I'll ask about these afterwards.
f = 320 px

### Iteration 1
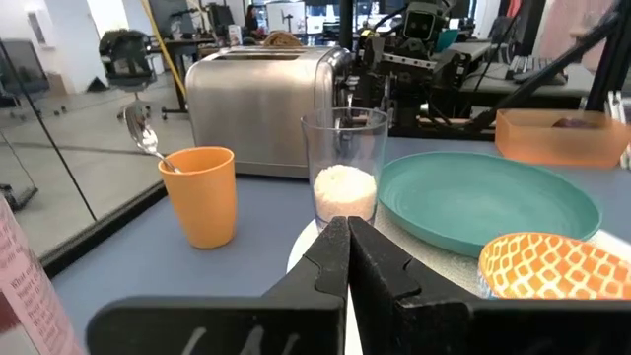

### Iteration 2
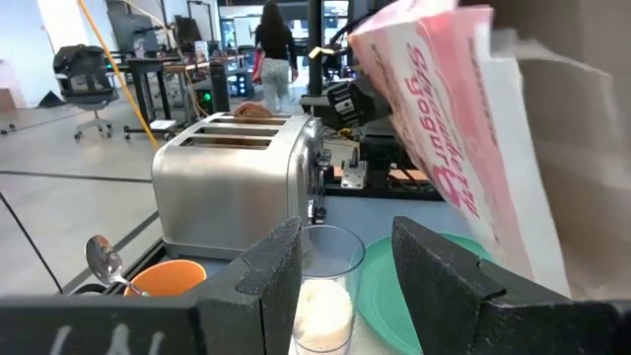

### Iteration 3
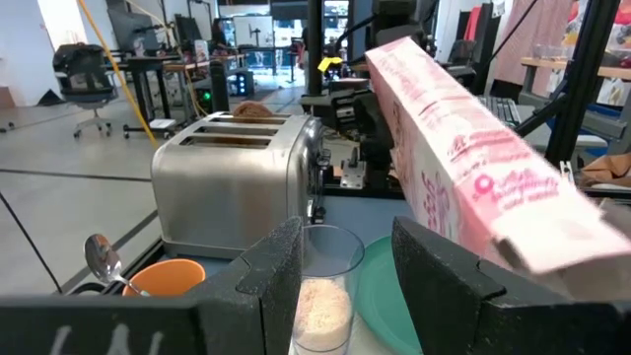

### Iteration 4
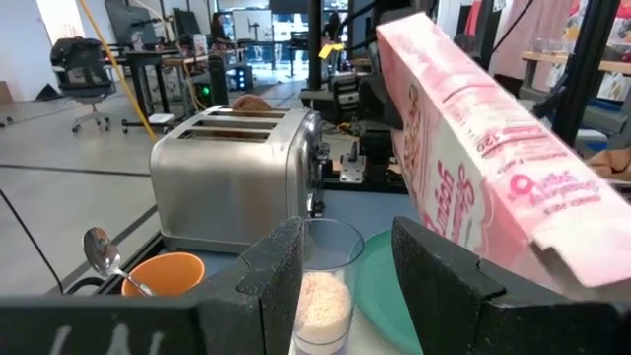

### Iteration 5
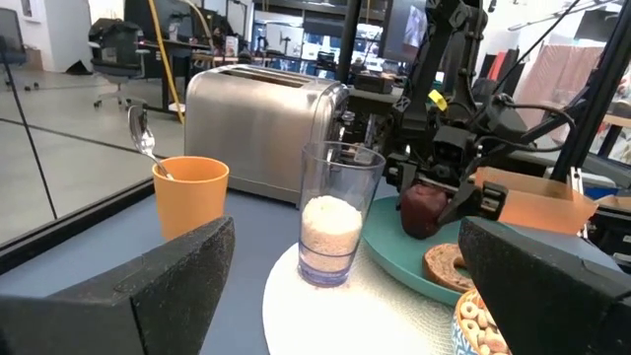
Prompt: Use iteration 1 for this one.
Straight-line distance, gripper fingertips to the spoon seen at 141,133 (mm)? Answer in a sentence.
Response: From the fingertips, the distance to the spoon seen at 141,133 comes to 310 mm.

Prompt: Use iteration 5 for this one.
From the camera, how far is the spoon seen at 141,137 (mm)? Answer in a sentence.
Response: Looking through the camera, the spoon seen at 141,137 is about 337 mm away.

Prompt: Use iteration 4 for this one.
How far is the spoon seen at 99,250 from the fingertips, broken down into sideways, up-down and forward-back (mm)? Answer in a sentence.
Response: In gripper coordinates, the offset from the fingertips to the spoon seen at 99,250 is 224 mm to the left, 114 mm down and 169 mm forward.

